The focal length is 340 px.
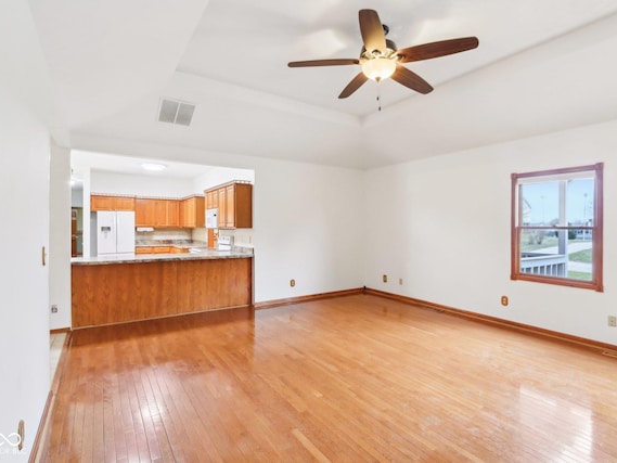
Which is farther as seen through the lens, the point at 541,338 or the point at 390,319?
the point at 390,319

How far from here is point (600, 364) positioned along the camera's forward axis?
317cm

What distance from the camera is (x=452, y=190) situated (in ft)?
17.0

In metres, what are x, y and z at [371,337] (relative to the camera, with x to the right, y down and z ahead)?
(0.77, 1.29, 4.08)

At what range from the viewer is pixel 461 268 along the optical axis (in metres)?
5.06

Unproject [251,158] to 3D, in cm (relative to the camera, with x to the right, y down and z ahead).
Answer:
(-93, -119, 560)

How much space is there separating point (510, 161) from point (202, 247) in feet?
21.5

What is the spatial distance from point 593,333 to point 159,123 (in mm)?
5746

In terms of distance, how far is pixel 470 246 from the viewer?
4.94m

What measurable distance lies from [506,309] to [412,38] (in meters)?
3.60

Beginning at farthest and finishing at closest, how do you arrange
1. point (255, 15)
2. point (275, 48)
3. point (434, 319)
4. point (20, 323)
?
1. point (434, 319)
2. point (275, 48)
3. point (255, 15)
4. point (20, 323)

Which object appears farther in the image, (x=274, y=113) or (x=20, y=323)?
(x=274, y=113)

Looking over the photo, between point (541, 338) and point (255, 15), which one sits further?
point (541, 338)

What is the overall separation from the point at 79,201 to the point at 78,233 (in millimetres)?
1059

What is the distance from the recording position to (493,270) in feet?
15.2

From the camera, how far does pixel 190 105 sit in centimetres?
418

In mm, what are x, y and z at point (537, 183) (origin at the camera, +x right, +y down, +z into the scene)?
(2946, -614, 4236)

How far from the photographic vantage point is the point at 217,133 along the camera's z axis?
4.85m

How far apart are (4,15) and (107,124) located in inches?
129

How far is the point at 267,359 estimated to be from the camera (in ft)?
11.3

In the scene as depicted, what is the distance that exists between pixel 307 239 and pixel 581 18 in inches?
180

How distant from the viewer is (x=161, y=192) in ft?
29.1

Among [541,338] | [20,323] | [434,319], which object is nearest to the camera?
[20,323]
